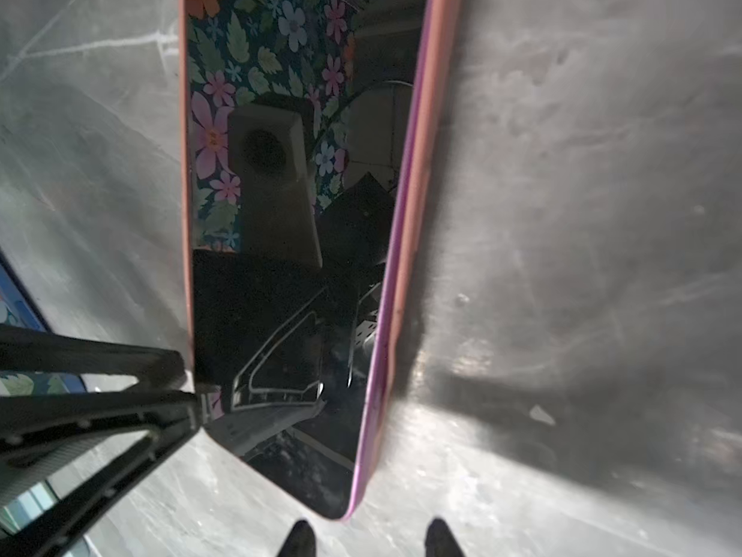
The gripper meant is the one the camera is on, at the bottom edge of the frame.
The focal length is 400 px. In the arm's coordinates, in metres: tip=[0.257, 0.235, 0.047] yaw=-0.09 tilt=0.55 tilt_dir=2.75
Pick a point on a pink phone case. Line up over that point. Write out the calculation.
Pink phone case: pixel (409, 200)
Where the gripper would land: (417, 454)
Gap right in the picture ≈ 0.000 m
Gap up in the picture ≈ 0.071 m
Picture right, in the arm's axes = (cos(yaw), sin(yaw)) = (cos(-0.09), sin(-0.09)) = (0.996, -0.090)
Picture up, in the arm's axes = (-sin(yaw), cos(yaw)) = (0.090, 0.996)
Move = gap right × picture right + gap up × picture up = 0.000 × (0.996, -0.090) + 0.071 × (0.090, 0.996) = (0.006, 0.071) m
New position = tip + move = (0.257, 0.235) + (0.006, 0.071) = (0.263, 0.306) m
Length of the move = √(0.006² + 0.071²) = 0.071 m
Lined up already (within 0.02 m)? 0.071 ≥ 0.02, so no
